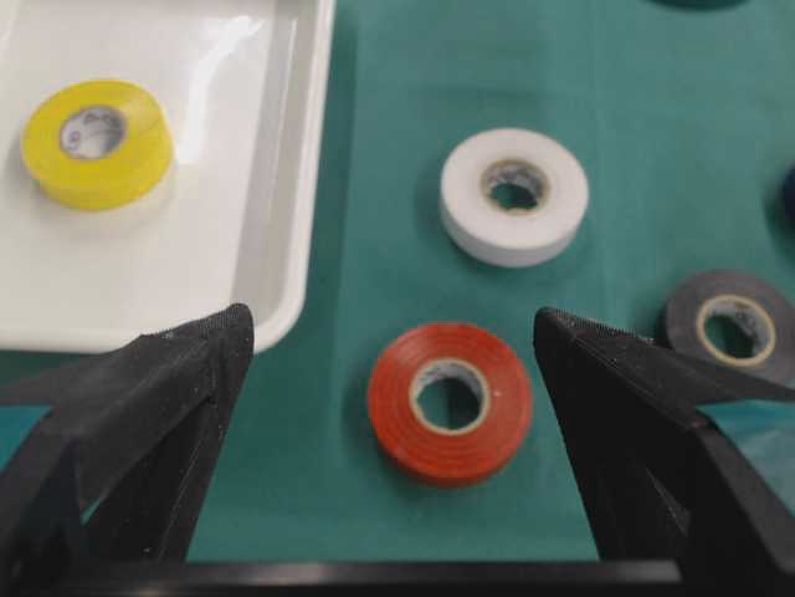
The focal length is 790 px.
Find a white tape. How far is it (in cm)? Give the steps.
Location: (519, 236)
Edge pixels: (441, 198), (588, 198)
Apparent size = 588 − 441 = 147 px
Actual size ≈ 7.5 cm
Depth = focal length × actual size / apparent size = 790 × 7.5 / 147 = 40.3 cm
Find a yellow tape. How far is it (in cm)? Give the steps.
Location: (95, 142)
Edge pixels: (28, 168), (165, 122)
Apparent size = √((165 − 28)² + (168 − 122)²) = 145 px
Actual size ≈ 7.3 cm
Depth = focal length × actual size / apparent size = 790 × 7.3 / 145 = 39.8 cm
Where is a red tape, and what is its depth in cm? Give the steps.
Location: (445, 459)
Edge pixels: (449, 323), (449, 486)
Apparent size = 486 − 323 = 163 px
Actual size ≈ 7.6 cm
Depth = focal length × actual size / apparent size = 790 × 7.6 / 163 = 36.8 cm
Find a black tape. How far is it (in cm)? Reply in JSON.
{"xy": [718, 292], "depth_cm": 38.4}
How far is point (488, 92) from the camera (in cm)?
46.4
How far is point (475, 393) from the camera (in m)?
0.37
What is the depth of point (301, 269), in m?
0.36
